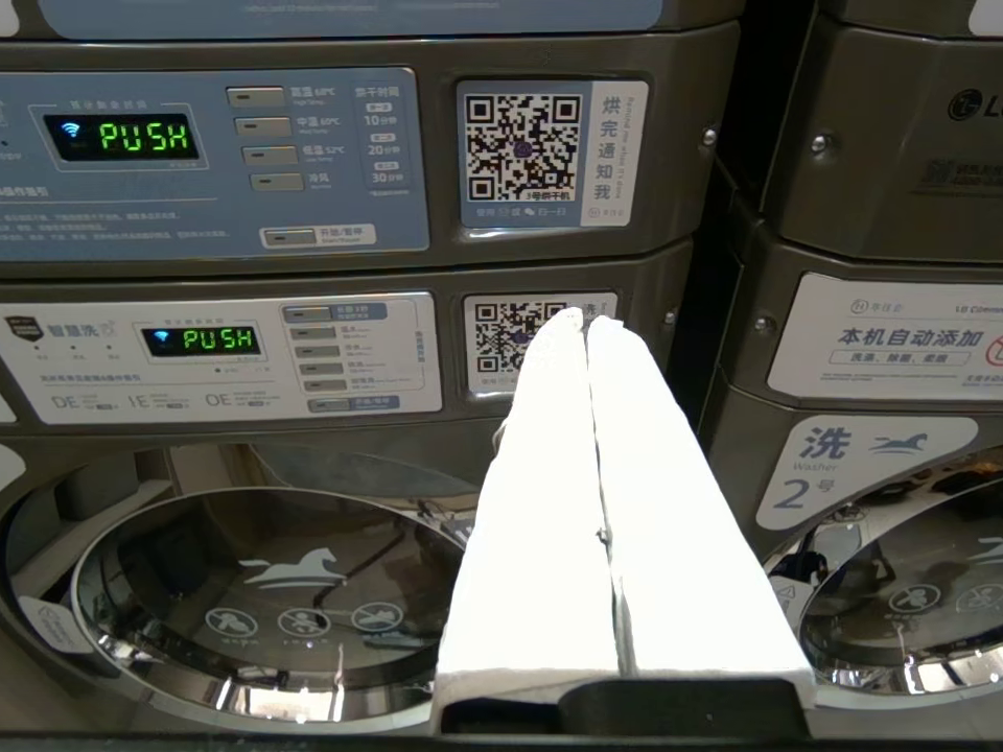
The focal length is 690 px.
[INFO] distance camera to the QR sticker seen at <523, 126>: 36.4 cm.
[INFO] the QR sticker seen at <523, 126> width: 6.2 cm.
